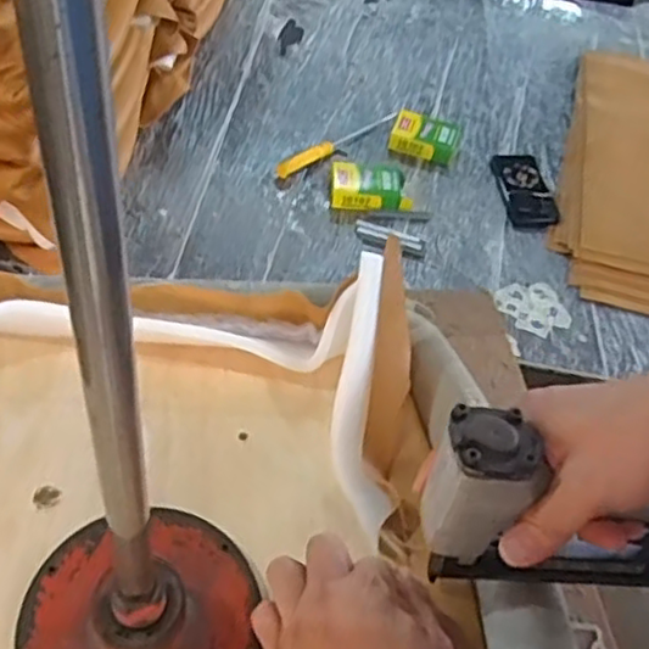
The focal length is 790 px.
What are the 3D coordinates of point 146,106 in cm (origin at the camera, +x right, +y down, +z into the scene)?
(-30.7, -37.6, 132.7)

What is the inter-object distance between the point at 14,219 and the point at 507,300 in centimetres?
70.8

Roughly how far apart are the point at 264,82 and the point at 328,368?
947 millimetres

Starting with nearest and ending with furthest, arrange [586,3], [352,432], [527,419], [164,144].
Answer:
[527,419], [352,432], [164,144], [586,3]

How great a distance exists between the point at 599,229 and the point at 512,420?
913mm

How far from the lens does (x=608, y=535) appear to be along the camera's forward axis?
18.24 inches

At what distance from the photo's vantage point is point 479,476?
42.4 cm

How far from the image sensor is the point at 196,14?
139.7 cm

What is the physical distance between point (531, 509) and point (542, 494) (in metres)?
0.010

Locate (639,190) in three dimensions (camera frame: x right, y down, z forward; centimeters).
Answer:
(52.9, -22.7, 133.0)

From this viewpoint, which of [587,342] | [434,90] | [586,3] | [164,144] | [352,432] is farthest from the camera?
[586,3]

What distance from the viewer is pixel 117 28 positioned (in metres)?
1.113

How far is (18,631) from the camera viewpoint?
483 mm

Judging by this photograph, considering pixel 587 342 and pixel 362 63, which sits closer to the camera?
pixel 587 342

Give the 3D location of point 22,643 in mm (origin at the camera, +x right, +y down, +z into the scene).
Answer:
(-180, 189, 483)

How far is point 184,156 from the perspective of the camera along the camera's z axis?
1.288 m

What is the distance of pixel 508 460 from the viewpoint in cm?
42.5

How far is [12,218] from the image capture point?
3.409 ft

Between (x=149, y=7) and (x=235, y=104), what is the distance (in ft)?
0.842

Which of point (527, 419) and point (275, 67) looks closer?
point (527, 419)

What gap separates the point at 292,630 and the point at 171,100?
1097mm

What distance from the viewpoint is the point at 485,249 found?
4.046ft

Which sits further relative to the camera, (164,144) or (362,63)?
(362,63)
